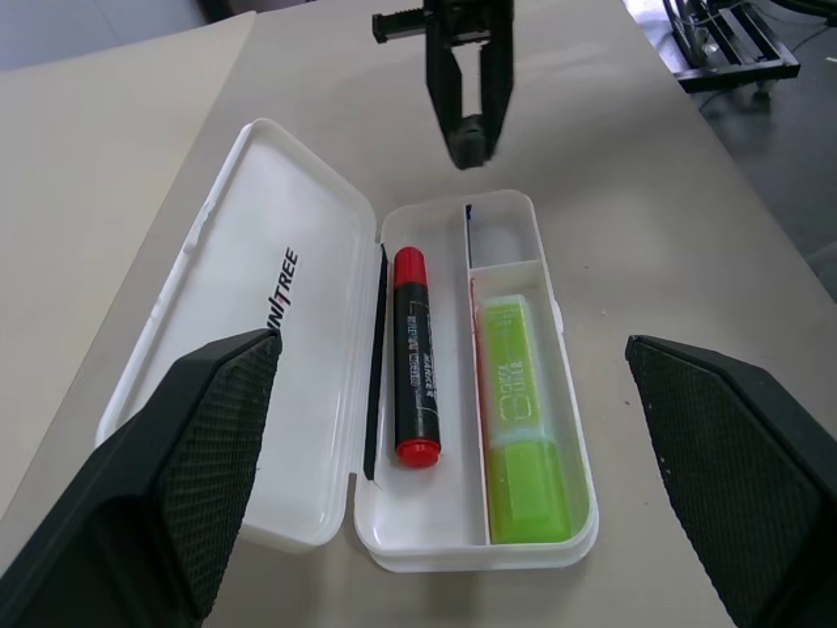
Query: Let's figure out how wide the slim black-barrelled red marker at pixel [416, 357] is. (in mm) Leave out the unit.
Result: 18
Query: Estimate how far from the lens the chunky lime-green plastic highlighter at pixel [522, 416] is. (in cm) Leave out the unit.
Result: 21.4
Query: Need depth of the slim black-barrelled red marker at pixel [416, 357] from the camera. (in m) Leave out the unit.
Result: 0.241
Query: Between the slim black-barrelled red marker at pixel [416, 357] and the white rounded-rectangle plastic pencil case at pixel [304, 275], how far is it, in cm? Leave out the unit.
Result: 6.8
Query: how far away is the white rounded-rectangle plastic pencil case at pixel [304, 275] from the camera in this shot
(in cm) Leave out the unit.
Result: 25.0
